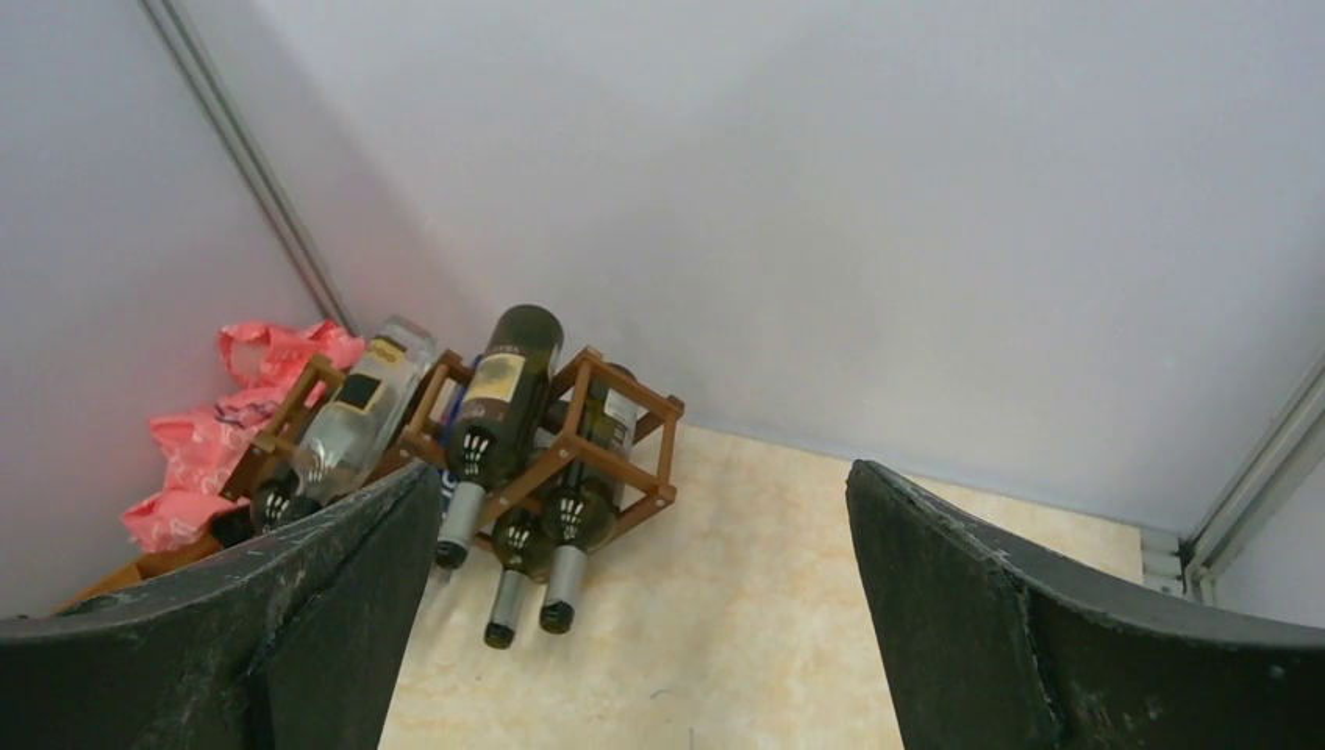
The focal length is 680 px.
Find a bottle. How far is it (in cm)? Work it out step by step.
Location: (503, 402)
Edges: (455, 425), (528, 449)
Apparent span = sqrt((528 - 455)**2 + (449 - 425)**2) = 77 px
True span ~ 6.7 cm
Distance from the camera = focal length * true span / apparent span = 680 * 6.7 / 77 = 59.2 cm
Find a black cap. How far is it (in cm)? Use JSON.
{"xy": [558, 613], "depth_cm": 55.6}
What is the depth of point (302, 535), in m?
0.096
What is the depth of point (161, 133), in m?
0.820
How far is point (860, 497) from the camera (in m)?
0.140
